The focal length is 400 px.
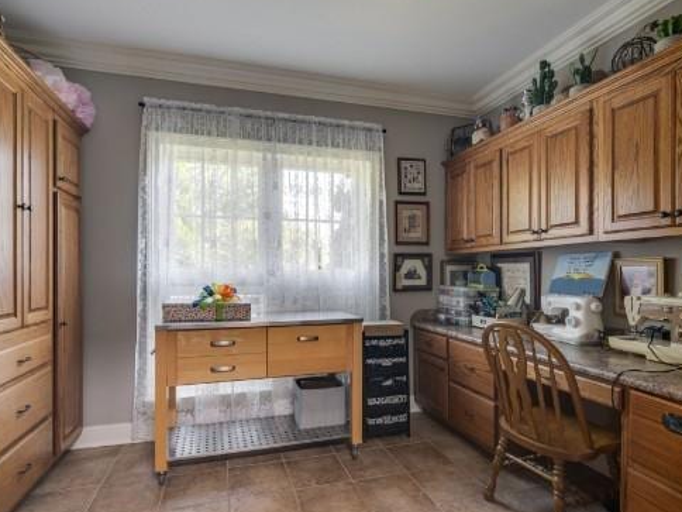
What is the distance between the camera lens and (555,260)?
8.62 ft

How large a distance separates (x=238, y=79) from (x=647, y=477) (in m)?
3.13

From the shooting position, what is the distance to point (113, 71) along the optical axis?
267 centimetres

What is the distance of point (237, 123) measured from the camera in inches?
112

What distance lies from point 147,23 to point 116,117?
668 mm

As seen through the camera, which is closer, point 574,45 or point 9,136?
point 9,136

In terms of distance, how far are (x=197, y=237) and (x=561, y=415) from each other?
93.7 inches

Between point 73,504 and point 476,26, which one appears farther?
point 476,26

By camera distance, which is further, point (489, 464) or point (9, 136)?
point (489, 464)

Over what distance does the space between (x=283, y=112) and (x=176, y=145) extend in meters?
0.82

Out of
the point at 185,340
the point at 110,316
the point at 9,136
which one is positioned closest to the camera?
the point at 9,136

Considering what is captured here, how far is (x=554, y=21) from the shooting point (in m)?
2.37

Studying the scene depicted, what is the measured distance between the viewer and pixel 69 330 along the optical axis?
2395 mm

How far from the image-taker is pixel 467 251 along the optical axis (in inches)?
123

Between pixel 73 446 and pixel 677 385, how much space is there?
3239 mm

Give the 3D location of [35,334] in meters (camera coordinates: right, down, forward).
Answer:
(-1.57, 0.41, 2.03)

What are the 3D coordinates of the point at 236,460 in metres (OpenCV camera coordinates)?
(-0.65, 1.26, 2.44)

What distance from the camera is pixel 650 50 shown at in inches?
80.0

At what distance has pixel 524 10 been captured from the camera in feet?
7.40

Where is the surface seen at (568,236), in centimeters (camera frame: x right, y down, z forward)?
(125, -11, 222)

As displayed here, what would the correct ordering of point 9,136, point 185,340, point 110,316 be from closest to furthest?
point 9,136 → point 185,340 → point 110,316

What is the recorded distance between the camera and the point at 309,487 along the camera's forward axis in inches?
85.1

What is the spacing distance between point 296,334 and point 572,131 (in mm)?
1924
